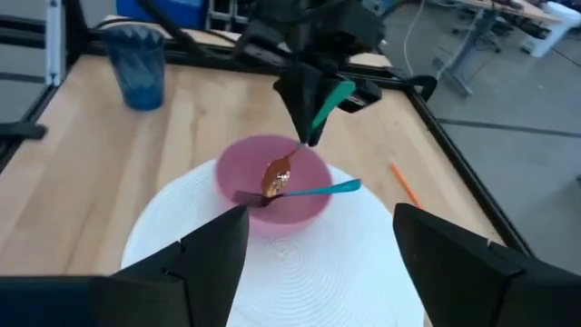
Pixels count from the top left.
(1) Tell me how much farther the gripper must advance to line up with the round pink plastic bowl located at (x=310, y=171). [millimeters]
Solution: Around 286 millimeters to go.
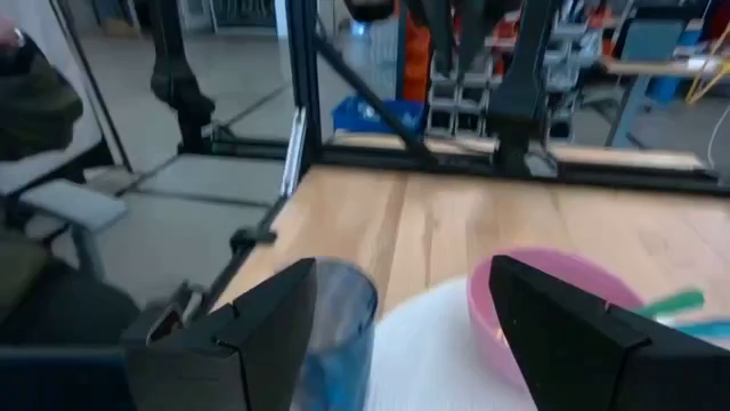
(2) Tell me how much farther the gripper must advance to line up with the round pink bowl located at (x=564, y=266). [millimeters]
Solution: Around 224 millimeters to go.
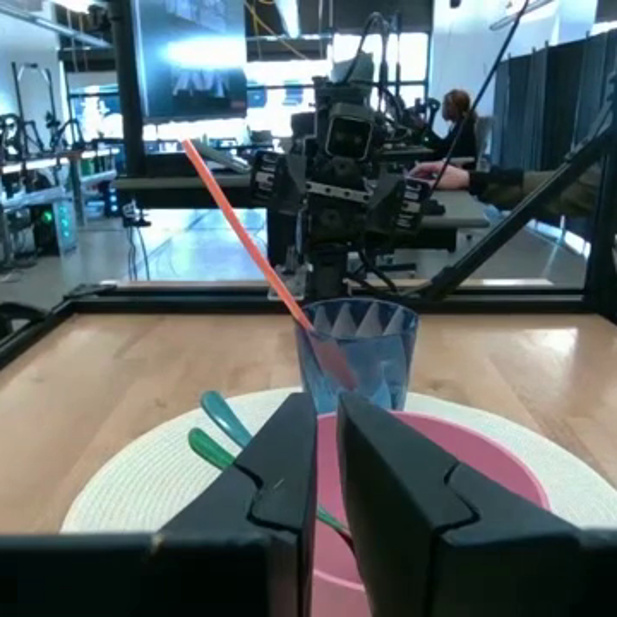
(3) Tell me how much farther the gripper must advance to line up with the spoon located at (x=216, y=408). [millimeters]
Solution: Around 174 millimeters to go.
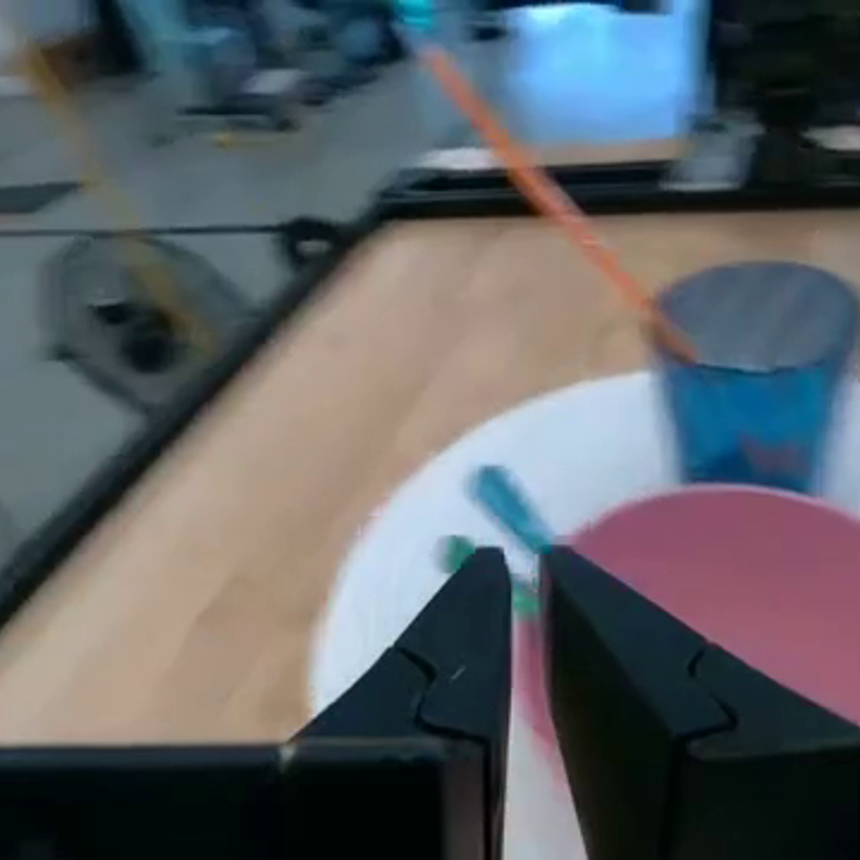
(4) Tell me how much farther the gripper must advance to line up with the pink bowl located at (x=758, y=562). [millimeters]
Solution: Around 171 millimeters to go.
